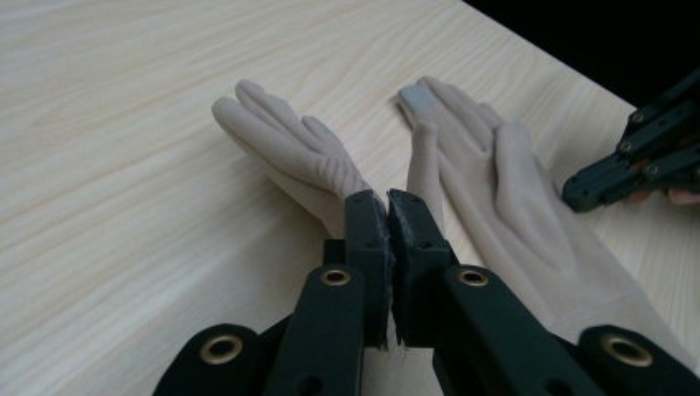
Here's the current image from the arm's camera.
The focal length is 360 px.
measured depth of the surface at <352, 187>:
13.3 centimetres
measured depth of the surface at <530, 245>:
21.1 centimetres
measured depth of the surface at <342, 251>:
9.0 centimetres
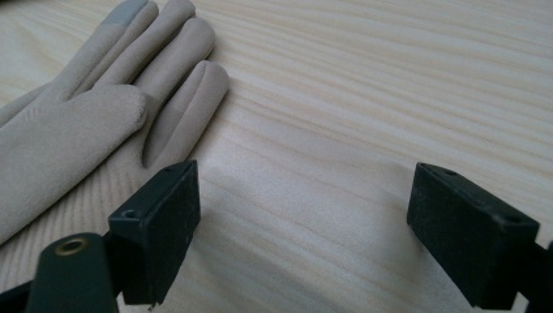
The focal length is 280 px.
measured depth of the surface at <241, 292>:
9.3 centimetres
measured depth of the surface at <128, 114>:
10.3 centimetres
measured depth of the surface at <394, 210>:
10.7 centimetres
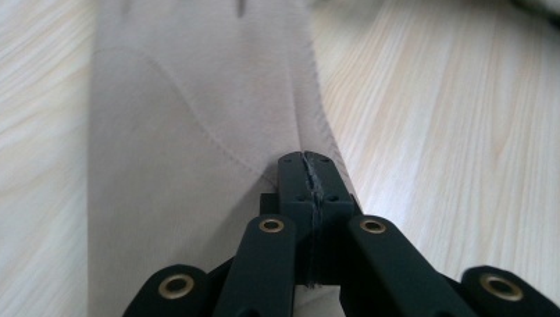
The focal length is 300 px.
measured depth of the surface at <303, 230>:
8.1 centimetres
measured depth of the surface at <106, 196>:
9.0 centimetres
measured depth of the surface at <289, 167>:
9.7 centimetres
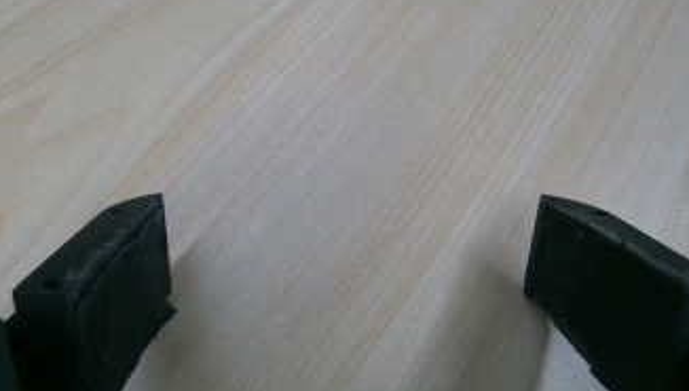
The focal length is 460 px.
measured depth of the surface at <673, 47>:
14.7 centimetres
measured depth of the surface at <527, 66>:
14.0 centimetres
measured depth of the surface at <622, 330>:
7.4 centimetres
